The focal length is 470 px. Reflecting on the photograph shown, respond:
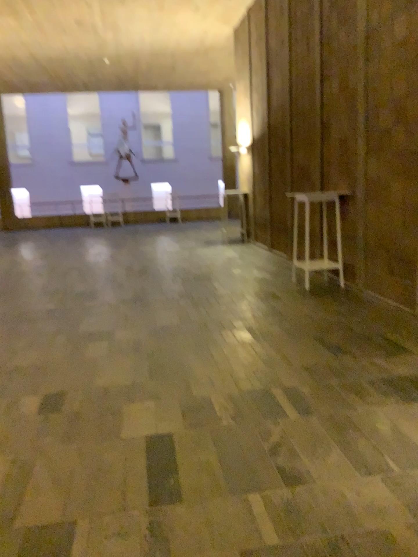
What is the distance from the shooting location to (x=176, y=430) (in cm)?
266

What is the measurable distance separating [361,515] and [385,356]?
6.17 ft

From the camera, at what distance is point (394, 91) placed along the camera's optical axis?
4.63m

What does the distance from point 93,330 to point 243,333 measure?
147 centimetres

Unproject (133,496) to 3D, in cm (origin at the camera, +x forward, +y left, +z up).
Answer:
(211, 34, -101)

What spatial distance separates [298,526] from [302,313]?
10.2ft

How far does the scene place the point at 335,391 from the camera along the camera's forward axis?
306 centimetres

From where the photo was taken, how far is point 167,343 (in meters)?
4.12

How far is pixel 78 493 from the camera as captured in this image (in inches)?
84.4

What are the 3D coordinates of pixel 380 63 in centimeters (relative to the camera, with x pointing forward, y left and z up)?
(469, -174, 210)

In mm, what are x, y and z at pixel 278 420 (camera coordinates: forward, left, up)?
(2732, -413, -864)

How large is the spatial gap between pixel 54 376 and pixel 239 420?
155 centimetres

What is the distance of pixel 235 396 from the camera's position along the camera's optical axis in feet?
10.1

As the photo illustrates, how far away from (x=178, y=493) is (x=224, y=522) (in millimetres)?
275

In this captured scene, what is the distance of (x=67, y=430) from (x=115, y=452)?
415 millimetres

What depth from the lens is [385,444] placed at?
8.01ft

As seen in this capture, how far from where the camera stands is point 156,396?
312 cm

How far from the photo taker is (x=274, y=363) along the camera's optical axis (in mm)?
3586
